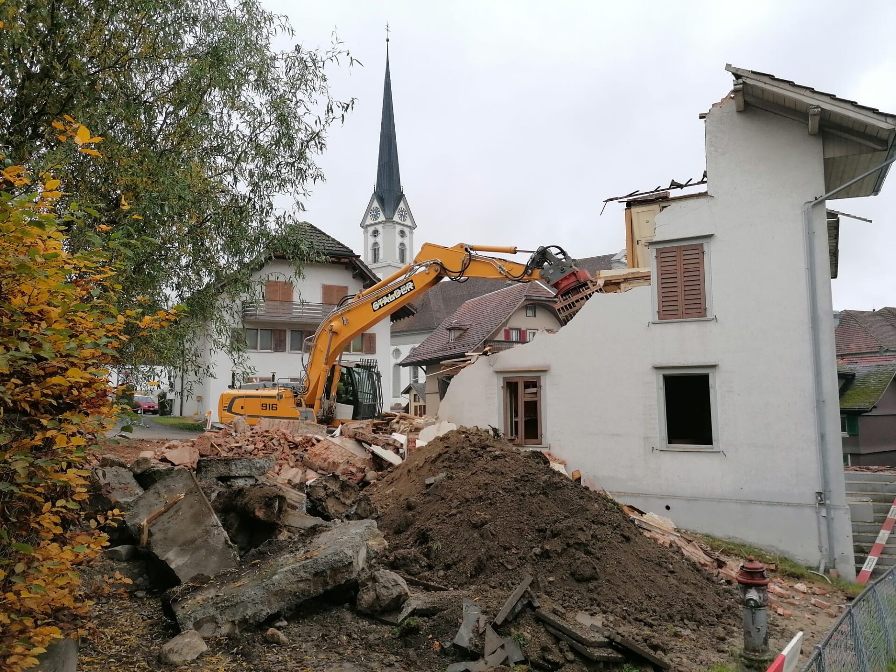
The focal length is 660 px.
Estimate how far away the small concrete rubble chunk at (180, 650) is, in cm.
492.6
